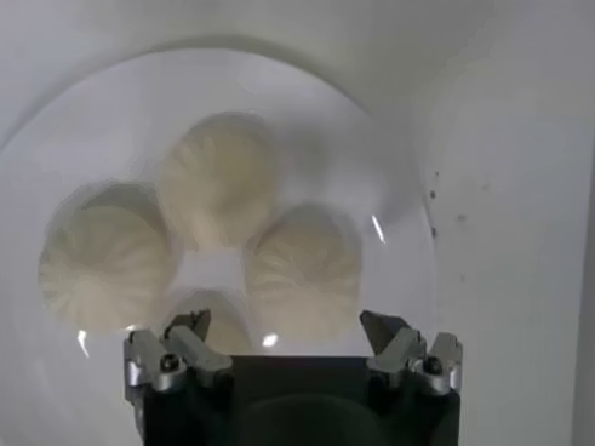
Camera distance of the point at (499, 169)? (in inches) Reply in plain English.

It's about 13in away.

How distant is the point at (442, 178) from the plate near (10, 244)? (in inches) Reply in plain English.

roughly 12in

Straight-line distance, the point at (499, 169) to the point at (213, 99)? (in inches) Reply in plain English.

Close to 9in.

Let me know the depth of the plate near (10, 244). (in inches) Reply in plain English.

10in, roughly.

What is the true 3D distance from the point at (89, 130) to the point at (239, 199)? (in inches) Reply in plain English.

That's roughly 4in.

